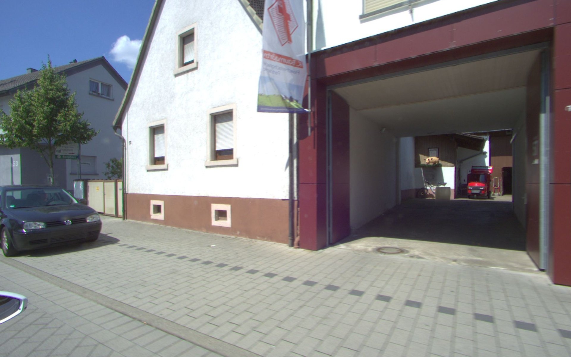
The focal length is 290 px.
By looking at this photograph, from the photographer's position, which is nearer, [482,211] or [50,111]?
[482,211]

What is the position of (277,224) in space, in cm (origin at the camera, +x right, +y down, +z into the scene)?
(-21, 92, 685)

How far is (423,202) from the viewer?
1497 cm

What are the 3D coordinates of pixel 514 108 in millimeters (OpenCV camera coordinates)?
(6563, -2091, 8370)

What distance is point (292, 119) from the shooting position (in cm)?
648

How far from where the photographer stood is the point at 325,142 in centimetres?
645

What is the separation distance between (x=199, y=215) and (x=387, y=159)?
311 inches

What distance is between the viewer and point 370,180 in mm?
9943

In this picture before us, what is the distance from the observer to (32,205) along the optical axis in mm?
7871

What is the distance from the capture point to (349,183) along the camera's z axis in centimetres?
770

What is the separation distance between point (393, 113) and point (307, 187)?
4.50 m

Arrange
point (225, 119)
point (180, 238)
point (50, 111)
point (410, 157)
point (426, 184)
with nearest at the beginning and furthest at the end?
point (180, 238), point (225, 119), point (50, 111), point (410, 157), point (426, 184)

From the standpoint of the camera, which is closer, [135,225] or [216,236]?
[216,236]

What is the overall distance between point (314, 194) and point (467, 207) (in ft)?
32.7

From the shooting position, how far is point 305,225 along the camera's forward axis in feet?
20.7

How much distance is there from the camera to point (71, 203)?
6.89 metres

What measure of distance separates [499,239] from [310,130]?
5.38m

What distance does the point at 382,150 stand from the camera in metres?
11.5

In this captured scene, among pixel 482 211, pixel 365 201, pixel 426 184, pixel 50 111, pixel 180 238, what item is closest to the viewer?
pixel 180 238

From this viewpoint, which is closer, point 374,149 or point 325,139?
point 325,139

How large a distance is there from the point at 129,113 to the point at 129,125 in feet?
1.35

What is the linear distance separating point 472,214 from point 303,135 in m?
8.33

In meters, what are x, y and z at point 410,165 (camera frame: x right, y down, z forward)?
(7.37, -1.07, 17.21)
